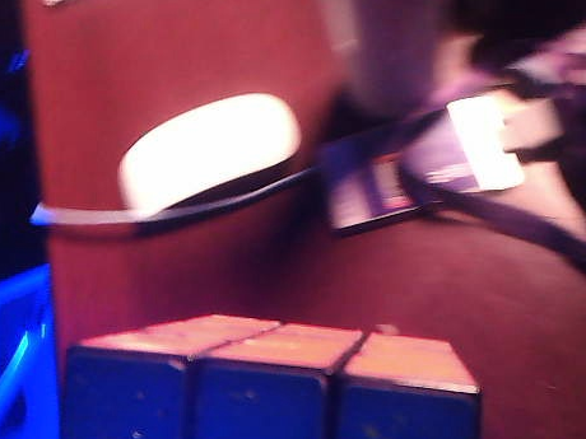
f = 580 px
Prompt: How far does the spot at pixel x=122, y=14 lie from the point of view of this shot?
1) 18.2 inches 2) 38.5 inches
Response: 1) 18.2 inches

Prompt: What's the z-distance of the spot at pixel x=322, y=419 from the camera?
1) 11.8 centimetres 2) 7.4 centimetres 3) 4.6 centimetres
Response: 2) 7.4 centimetres

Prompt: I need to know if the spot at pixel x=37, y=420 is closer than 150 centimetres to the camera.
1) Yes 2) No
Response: 1) Yes

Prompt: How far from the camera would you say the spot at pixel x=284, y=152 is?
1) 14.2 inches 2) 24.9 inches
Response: 1) 14.2 inches

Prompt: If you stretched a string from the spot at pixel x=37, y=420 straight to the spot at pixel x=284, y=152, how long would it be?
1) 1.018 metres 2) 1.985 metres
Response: 1) 1.018 metres

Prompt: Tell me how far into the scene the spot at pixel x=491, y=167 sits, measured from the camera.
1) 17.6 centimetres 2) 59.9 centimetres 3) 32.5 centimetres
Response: 3) 32.5 centimetres

